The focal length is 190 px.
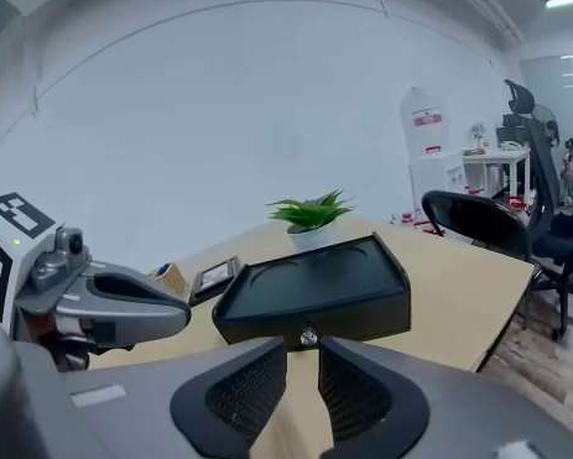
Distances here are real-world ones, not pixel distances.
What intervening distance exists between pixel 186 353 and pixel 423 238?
52.6 cm

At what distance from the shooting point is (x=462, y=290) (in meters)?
0.187

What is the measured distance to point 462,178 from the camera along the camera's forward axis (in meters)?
1.033

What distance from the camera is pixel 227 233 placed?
97.9 centimetres

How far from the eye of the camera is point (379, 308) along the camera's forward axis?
0.172 m

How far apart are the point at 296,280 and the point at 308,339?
8.4 cm

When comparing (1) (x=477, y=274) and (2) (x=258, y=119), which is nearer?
(1) (x=477, y=274)

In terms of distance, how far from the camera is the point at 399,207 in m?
1.254

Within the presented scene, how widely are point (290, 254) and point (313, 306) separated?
1.080 feet

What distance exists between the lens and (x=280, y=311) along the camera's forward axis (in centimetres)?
20.2

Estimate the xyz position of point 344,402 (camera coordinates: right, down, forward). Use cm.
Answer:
(2.7, 8.4, 6.6)

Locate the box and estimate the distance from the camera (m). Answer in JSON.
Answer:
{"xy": [316, 278], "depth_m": 0.239}

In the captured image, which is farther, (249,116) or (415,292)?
(249,116)

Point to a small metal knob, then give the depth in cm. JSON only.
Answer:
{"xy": [306, 338], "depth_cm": 19.3}

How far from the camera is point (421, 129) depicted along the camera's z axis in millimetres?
1041

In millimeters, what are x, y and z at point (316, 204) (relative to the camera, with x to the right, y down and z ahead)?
(55, -47, 348)

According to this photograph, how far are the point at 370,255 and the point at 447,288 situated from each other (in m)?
0.127

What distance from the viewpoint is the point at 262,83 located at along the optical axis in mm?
889

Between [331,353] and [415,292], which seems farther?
[415,292]
